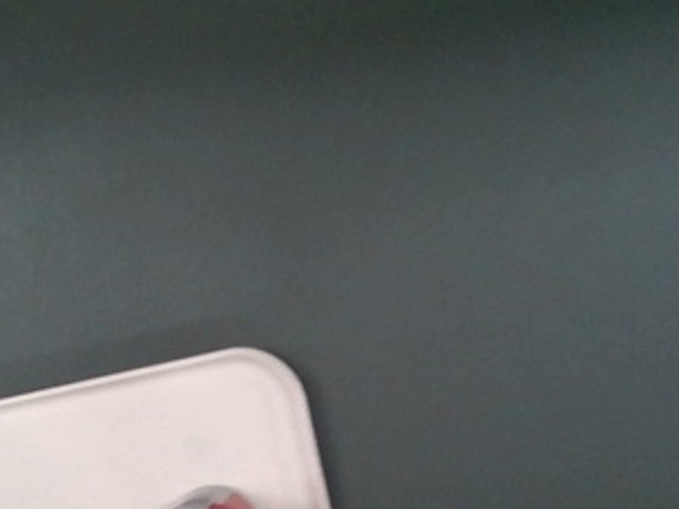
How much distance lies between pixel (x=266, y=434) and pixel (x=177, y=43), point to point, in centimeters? 20.0
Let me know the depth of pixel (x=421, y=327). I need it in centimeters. 42.7
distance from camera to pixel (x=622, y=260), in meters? 0.430
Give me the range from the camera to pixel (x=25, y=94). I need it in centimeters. 43.6
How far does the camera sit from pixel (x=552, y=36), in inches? 17.1
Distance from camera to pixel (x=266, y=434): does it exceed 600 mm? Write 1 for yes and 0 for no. 0
